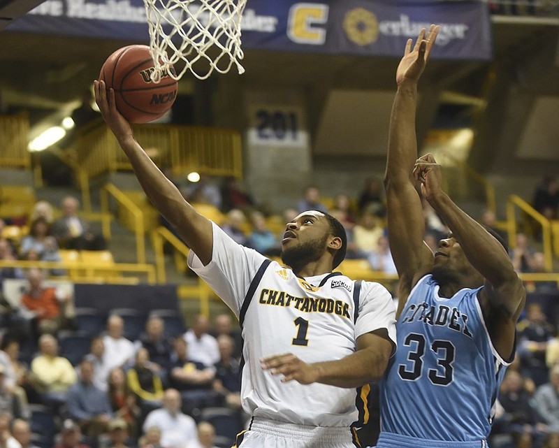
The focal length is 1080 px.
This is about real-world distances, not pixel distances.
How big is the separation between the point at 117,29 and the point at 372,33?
398cm

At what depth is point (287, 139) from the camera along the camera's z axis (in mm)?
19141

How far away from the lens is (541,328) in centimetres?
1420

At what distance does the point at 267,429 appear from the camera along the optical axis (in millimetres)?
4559

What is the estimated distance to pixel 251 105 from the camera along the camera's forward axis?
62.3 feet

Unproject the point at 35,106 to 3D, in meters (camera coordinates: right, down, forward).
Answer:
(-4.52, -2.18, 20.03)

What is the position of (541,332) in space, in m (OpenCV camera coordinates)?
(3.42, 1.42, 14.13)

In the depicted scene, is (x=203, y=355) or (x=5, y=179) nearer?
(x=203, y=355)

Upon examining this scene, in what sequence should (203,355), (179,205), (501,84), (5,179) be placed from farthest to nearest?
(501,84) > (5,179) > (203,355) > (179,205)

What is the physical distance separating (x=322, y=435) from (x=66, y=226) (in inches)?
399

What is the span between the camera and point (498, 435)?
12.1 metres

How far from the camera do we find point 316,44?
52.7 ft

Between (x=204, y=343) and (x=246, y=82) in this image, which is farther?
(x=246, y=82)

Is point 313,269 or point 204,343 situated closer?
point 313,269

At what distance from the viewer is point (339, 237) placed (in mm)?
5000

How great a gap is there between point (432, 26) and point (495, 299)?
1.44 m

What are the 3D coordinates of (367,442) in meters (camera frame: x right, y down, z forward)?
(0.44, 1.09, 5.41)

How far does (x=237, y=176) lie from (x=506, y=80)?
540cm

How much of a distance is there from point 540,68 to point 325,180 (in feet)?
14.2

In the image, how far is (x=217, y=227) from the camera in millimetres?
4691

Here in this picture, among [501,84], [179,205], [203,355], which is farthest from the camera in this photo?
[501,84]

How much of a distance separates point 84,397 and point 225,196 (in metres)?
6.80

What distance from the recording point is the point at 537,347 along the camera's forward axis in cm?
1389
